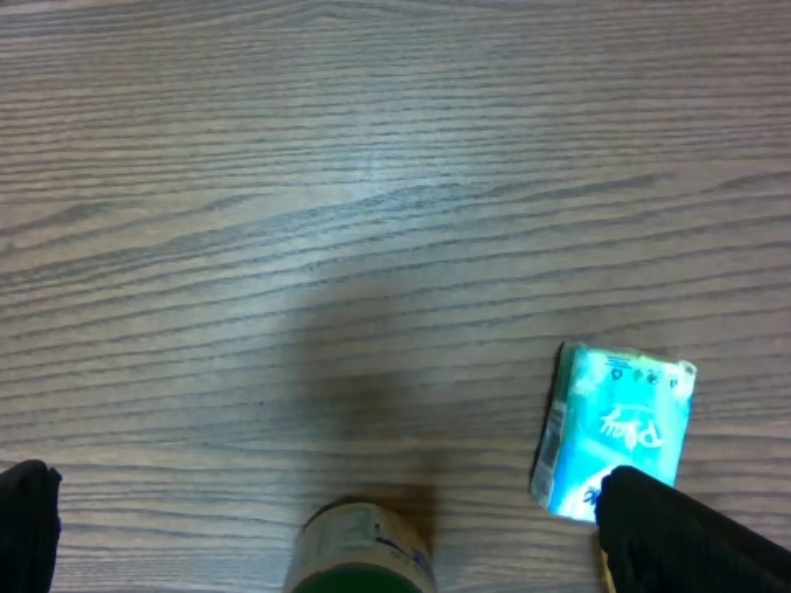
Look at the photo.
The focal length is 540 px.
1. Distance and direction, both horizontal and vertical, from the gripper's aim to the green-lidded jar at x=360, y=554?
Right 0.6 cm, down 10.0 cm.
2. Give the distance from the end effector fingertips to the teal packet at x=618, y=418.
17.3 cm.
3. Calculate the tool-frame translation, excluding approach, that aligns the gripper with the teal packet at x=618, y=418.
Right 11.4 cm, down 6.8 cm.
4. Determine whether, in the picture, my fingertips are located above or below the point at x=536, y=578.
Above.
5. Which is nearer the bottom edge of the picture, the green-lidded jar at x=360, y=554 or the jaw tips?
The green-lidded jar at x=360, y=554.
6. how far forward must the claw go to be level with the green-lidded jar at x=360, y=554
6.9 cm.
